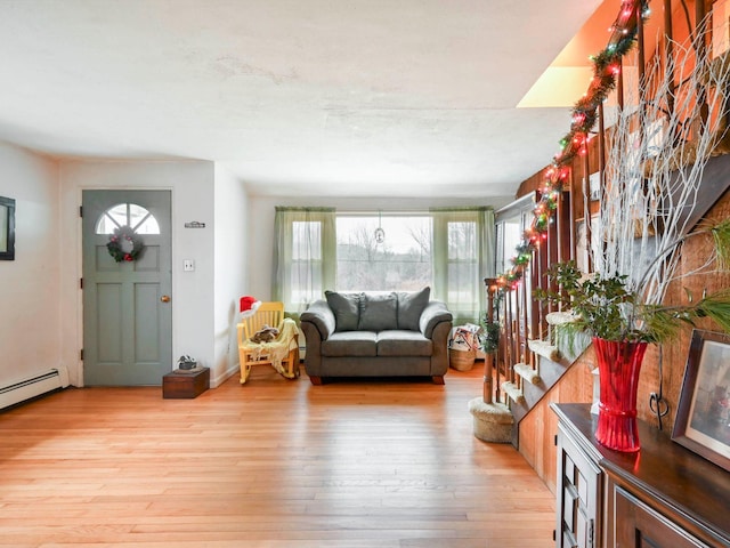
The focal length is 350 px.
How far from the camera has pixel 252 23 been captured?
161cm

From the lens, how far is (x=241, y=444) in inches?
98.4

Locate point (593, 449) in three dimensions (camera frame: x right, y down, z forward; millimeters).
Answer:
(682, 522, 1052)

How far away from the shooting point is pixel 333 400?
132 inches

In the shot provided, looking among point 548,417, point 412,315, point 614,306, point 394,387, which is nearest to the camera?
point 614,306

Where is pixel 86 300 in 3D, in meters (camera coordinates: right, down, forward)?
(-2.88, 0.28, 3.65)

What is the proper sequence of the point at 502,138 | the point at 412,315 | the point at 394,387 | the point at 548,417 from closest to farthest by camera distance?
the point at 548,417
the point at 502,138
the point at 394,387
the point at 412,315

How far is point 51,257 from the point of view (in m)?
3.54

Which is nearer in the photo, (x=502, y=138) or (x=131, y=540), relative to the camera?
(x=131, y=540)

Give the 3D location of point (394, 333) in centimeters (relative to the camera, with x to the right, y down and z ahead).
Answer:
(34, 69, 407)

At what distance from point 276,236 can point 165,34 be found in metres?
3.21

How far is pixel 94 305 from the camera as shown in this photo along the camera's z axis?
3.64 m

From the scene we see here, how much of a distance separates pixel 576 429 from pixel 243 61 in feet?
7.44

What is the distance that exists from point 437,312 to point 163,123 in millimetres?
3104

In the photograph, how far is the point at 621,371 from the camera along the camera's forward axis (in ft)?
3.41

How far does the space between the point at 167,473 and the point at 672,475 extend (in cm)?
245

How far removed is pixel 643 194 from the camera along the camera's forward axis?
112 centimetres

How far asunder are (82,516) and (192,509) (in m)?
0.54

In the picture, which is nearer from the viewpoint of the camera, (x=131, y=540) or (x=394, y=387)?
(x=131, y=540)

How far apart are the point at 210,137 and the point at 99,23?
1.41 metres

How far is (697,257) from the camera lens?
110 cm

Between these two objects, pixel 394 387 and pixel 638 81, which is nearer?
pixel 638 81

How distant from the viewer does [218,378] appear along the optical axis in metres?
3.73
